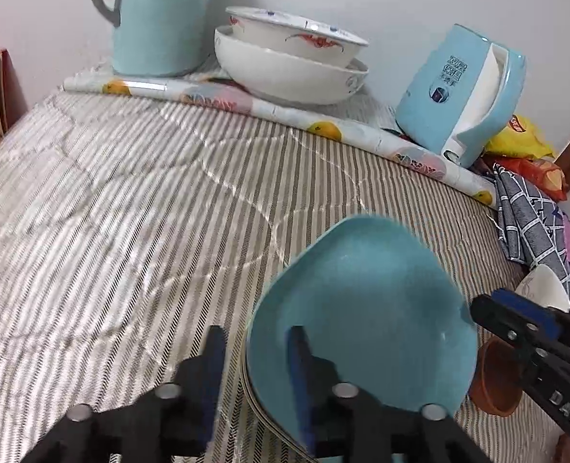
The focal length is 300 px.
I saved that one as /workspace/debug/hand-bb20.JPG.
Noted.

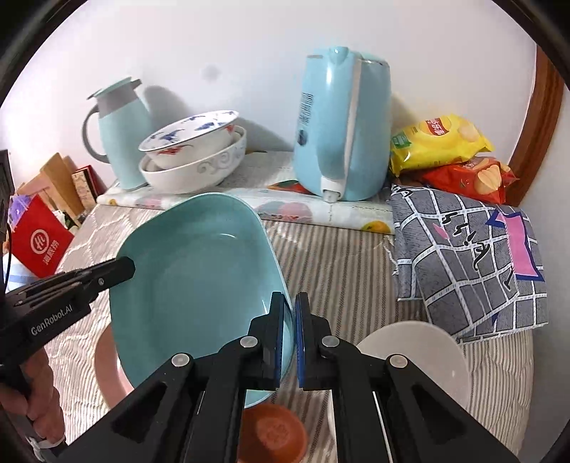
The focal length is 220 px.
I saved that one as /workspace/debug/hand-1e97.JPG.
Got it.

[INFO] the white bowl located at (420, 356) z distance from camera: 152 mm
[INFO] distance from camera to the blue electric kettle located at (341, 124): 173 mm
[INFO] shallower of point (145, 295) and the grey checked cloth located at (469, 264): Point (145, 295)
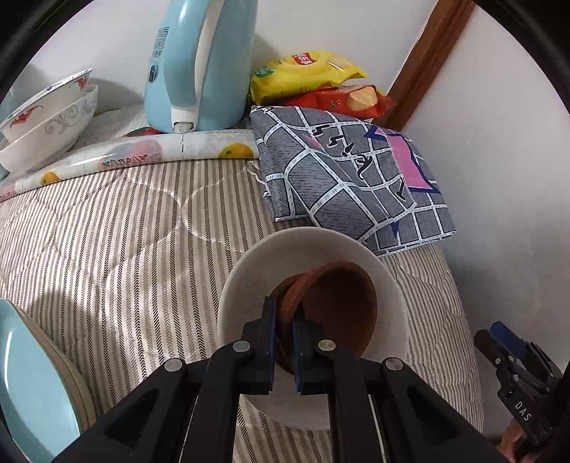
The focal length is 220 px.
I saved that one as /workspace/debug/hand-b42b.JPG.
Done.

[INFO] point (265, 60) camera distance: 275 mm
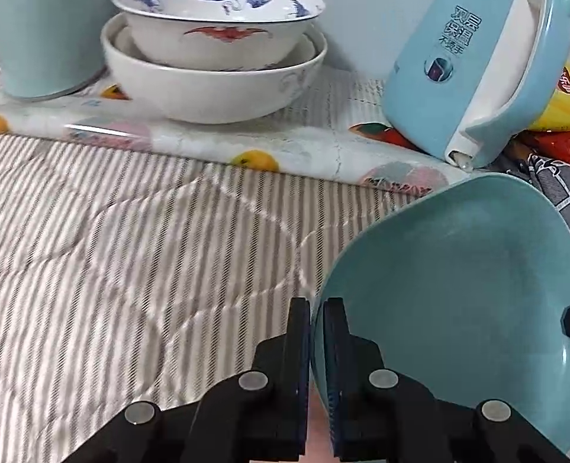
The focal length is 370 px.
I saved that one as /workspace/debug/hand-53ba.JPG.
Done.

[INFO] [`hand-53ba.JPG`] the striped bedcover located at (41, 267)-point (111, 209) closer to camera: The striped bedcover located at (41, 267)
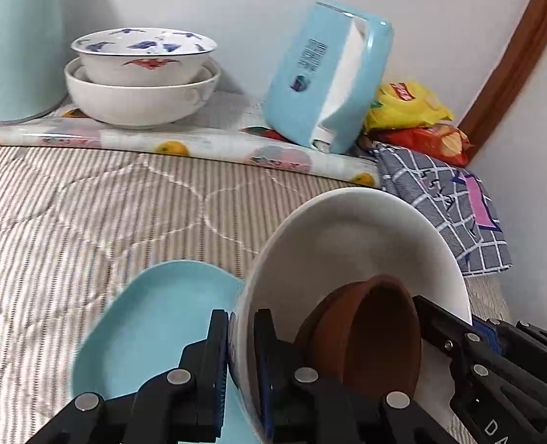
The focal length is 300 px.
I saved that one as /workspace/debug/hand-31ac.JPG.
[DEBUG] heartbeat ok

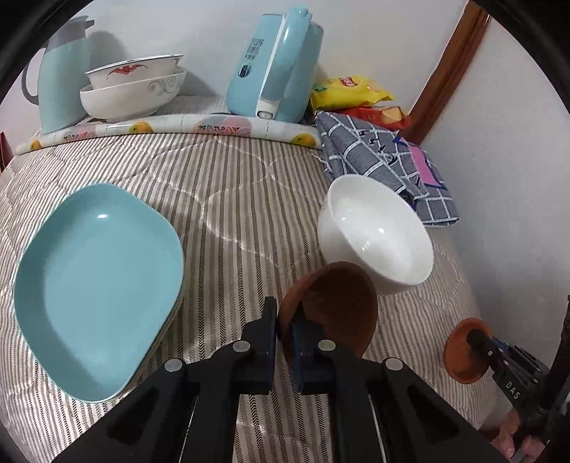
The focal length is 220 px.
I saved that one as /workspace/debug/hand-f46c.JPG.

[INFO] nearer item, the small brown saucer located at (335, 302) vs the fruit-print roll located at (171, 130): The small brown saucer
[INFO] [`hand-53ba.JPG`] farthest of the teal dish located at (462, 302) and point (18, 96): Point (18, 96)
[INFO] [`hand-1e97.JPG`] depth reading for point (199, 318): 153 mm
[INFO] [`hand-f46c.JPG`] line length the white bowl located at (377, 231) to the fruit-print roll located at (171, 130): 303 mm
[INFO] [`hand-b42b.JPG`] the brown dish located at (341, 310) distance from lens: 129 mm
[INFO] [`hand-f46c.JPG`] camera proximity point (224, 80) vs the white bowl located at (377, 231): The white bowl located at (377, 231)
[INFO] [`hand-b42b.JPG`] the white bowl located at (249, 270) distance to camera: 120 mm
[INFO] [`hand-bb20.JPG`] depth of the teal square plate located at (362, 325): 162 mm
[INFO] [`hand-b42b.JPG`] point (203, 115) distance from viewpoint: 210 mm
